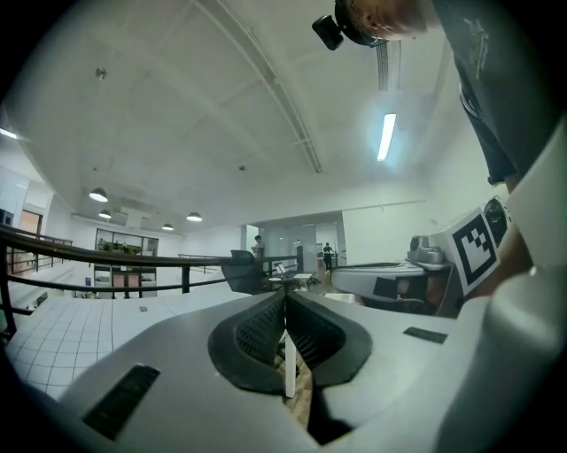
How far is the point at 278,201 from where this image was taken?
12.961 ft

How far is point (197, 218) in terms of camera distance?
3.933 meters

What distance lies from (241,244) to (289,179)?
2.680 meters

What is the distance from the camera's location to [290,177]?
12.855 feet

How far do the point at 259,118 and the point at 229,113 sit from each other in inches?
22.79

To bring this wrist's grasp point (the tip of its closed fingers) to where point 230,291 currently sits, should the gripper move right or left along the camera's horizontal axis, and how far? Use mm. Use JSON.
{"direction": "left", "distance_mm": 445}

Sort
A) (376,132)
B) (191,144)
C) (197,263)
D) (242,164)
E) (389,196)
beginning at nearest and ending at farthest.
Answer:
(197,263), (376,132), (191,144), (389,196), (242,164)

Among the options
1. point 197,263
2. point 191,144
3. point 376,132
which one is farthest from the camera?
point 191,144

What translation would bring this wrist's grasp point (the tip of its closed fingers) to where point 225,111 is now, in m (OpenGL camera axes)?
(-1.093, 2.153, -1.803)

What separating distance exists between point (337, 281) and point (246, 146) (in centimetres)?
329.3

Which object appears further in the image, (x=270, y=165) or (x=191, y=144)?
(x=270, y=165)

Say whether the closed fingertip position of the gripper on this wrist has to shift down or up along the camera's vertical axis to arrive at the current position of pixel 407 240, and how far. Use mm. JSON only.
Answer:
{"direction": "down", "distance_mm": 315}

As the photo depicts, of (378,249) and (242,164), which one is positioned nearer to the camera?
(378,249)

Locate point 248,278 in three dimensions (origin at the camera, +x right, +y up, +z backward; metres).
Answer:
(-0.382, -0.575, -1.352)

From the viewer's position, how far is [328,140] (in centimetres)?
261.4

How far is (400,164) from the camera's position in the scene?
2.768 meters

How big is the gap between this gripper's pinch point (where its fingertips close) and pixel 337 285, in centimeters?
7.2

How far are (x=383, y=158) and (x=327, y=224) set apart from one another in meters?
3.258

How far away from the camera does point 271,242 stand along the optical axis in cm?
564.3

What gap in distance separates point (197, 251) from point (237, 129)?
511.6 cm

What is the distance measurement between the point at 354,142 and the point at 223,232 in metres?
4.949

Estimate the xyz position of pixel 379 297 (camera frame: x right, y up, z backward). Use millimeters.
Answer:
(105, -81, -118)

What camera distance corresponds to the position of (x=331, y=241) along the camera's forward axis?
497.7 centimetres

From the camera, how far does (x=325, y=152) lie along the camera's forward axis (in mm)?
2965

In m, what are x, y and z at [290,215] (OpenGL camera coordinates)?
(0.170, 0.270, -3.756)

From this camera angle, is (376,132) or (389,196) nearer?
(376,132)

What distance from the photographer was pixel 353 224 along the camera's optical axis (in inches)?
122.09
